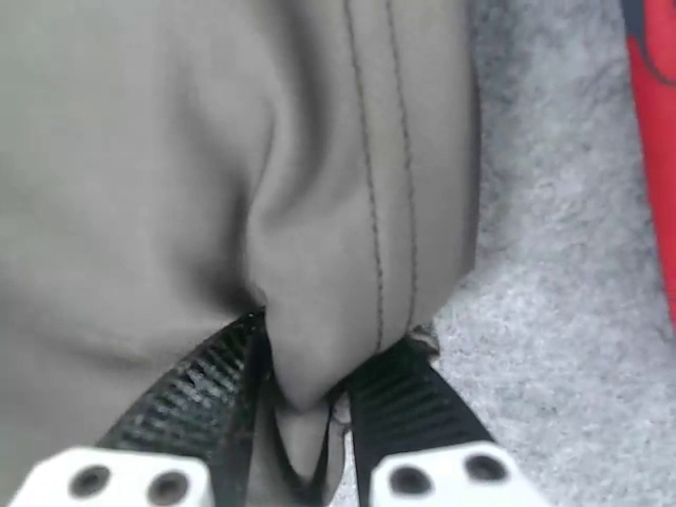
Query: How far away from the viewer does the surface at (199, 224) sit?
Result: 11.5 centimetres.
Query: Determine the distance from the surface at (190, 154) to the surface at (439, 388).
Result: 7.3 centimetres.
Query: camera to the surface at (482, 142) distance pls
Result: 9.6 centimetres.
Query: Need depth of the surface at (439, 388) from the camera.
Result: 9.6 centimetres.
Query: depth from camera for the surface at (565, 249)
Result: 10.5 centimetres.
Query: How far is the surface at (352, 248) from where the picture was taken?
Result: 10.3 centimetres.
